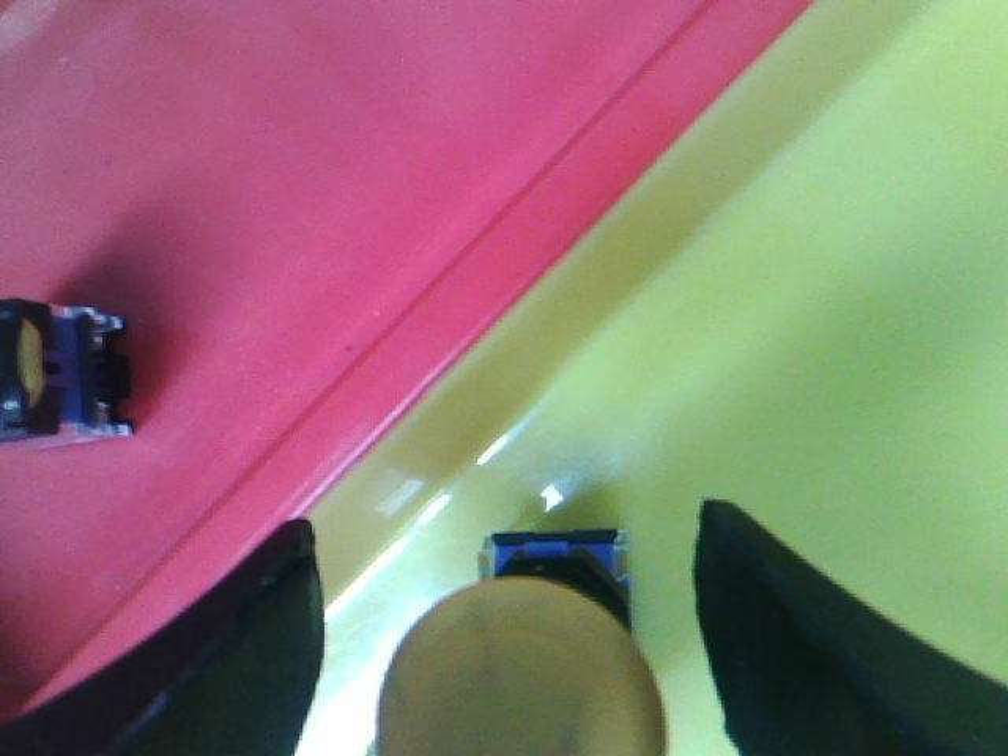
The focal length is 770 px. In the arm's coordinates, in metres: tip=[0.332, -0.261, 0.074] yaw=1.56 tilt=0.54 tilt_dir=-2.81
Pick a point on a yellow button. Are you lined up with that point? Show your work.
Yellow button: at (523, 670)
Going straight down, the gripper lands at: (519, 573)
Offset right in the image ≈ 0.004 m
Offset up in the image ≈ -0.010 m
Image right, in the arm's axes = (cos(yaw), sin(yaw)) = (cos(1.56), sin(1.56)) = (0.011, 1.000)
Image up, in the arm's axes = (-sin(yaw), cos(yaw)) = (-1.000, 0.011)
Move = offset right * image right + offset up * image up = 0.004 * (0.011, 1.000) + (-0.010) * (-1.000, 0.011) = (0.010, 0.004) m
Target = tip + move = (0.332, -0.261) + (0.010, 0.004) = (0.342, -0.257) m
Length of the move = sqrt(0.010^2 + 0.004^2) = 0.011 m
Lined up (within 0.02 m)? 0.011 < 0.02, so yes
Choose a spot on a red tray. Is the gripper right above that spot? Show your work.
Red tray: at (317, 189)
Going straight down, the gripper lands at: (519, 573)
Offset right in the image ≈ -0.058 m
Offset up in the image ≈ 0.085 m
Image right, in the arm's axes = (cos(yaw), sin(yaw)) = (cos(1.56), sin(1.56)) = (0.011, 1.000)
Image up, in the arm's axes = (-sin(yaw), cos(yaw)) = (-1.000, 0.011)
Move = offset right * image right + offset up * image up = -0.058 * (0.011, 1.000) + 0.085 * (-1.000, 0.011) = (-0.086, -0.057) m
Target = tip + move = (0.332, -0.261) + (-0.086, -0.057) = (0.246, -0.318) m
Length of the move = sqrt((-0.086)^2 + (-0.057)^2) = 0.103 m
Lined up (within 0.02 m)? 0.103 >= 0.02, so no
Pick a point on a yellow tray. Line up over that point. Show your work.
Yellow tray: at (819, 315)
Going straight down, the gripper lands at: (519, 573)
Offset right in the image ≈ 0.056 m
Offset up in the image ≈ 0.048 m
Image right, in the arm's axes = (cos(yaw), sin(yaw)) = (cos(1.56), sin(1.56)) = (0.011, 1.000)
Image up, in the arm's axes = (-sin(yaw), cos(yaw)) = (-1.000, 0.011)
Move = offset right * image right + offset up * image up = 0.056 * (0.011, 1.000) + 0.048 * (-1.000, 0.011) = (-0.047, 0.057) m
Target = tip + move = (0.332, -0.261) + (-0.047, 0.057) = (0.285, -0.204) m
Length of the move = sqrt((-0.047)^2 + 0.057^2) = 0.074 m
Lined up before moving (within 0.02 m)? 0.074 >= 0.02, so no
